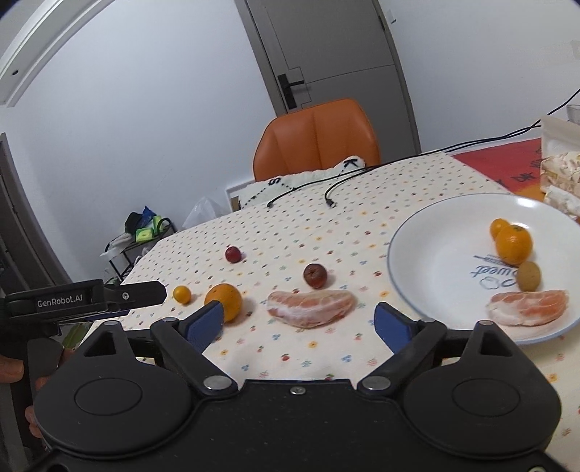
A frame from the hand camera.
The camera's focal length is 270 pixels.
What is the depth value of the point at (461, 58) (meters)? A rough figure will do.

0.81 m

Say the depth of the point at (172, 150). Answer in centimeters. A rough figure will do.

168 cm

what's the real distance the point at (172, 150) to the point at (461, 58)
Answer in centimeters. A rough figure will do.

181 cm

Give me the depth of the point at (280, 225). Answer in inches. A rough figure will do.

18 in

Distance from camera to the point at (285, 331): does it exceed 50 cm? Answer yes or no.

No

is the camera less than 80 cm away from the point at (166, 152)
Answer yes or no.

No

